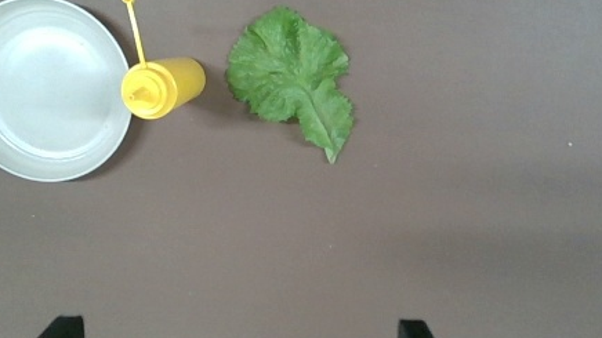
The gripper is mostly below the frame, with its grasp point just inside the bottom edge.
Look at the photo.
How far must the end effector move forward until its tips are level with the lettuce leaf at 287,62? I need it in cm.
40.9 centimeters
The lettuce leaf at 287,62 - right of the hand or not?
yes
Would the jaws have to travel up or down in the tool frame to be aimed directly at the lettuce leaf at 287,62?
up
